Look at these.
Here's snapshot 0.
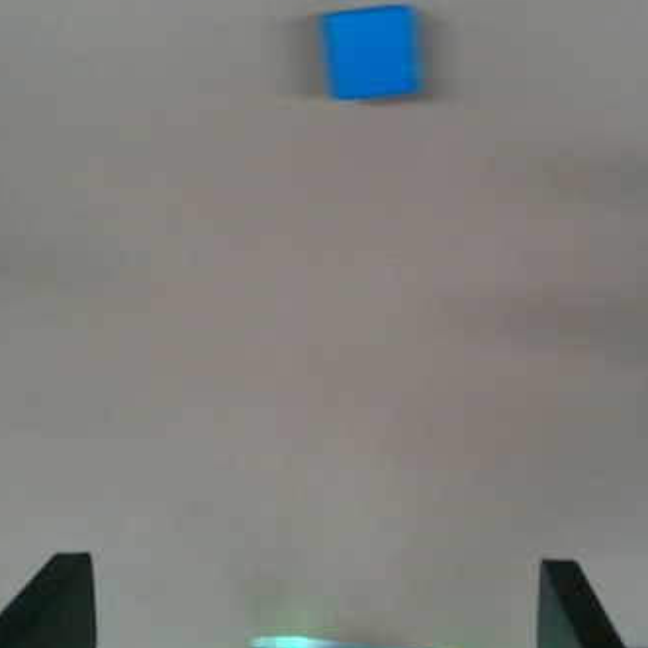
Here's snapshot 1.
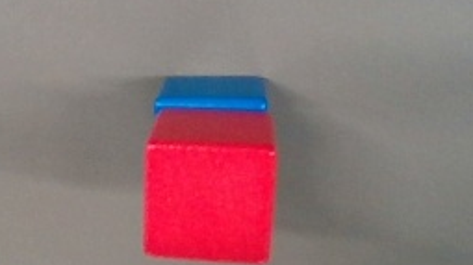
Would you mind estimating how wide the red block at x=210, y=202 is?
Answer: Approximately 49 millimeters
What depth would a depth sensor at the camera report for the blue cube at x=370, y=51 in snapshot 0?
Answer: Approximately 441 millimeters
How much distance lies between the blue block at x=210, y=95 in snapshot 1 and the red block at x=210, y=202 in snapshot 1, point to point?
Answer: Approximately 64 millimeters
